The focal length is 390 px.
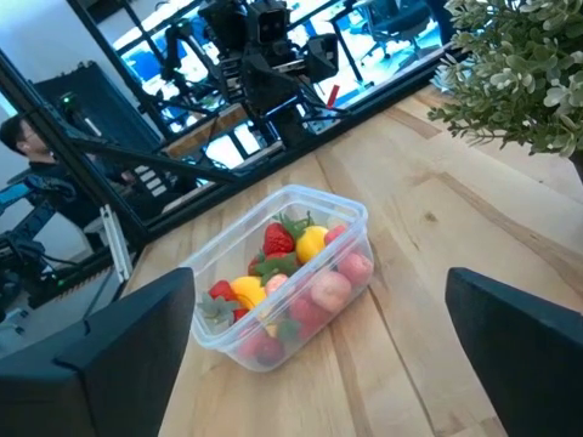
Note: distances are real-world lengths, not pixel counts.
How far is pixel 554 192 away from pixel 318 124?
471 millimetres

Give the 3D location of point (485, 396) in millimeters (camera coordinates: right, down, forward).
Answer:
(110, 101, 221)

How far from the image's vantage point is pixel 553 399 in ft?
0.23

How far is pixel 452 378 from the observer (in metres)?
0.24

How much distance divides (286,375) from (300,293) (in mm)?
70

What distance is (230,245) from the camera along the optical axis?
1.443 ft

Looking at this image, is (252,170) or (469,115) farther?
(252,170)

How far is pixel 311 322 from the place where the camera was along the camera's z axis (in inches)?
12.59

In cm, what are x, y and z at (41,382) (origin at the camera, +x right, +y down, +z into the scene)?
(-3.1, 2.1, 4.9)

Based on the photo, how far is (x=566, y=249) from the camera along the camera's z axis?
271 millimetres

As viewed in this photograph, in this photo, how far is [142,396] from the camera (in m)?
0.08

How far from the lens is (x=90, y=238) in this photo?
2.566 ft

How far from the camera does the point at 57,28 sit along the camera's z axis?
346.5 centimetres

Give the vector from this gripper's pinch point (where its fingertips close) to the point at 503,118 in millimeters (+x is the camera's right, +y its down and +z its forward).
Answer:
(107, -74, 108)

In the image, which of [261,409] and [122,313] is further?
[261,409]

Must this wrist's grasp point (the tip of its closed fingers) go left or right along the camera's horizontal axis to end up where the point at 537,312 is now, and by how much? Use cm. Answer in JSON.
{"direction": "right", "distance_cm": 3.7}

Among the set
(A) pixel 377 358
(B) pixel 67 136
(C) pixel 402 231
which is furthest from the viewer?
(B) pixel 67 136

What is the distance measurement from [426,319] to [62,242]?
2.605ft

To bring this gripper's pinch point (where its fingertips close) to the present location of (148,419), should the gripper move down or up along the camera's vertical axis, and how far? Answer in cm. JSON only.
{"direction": "down", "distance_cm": 2.2}

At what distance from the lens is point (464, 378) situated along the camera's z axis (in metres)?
0.24

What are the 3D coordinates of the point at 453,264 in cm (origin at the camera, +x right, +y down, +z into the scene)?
(13.1, 3.7, 31.7)

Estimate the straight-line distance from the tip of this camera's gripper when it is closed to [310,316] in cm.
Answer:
21.6

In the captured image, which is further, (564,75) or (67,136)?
(67,136)

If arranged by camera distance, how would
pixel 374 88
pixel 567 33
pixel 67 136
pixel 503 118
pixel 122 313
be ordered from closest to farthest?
pixel 122 313, pixel 567 33, pixel 503 118, pixel 67 136, pixel 374 88

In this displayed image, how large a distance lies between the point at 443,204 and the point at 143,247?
588 mm

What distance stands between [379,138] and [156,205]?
481mm

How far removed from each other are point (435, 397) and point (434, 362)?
25 millimetres
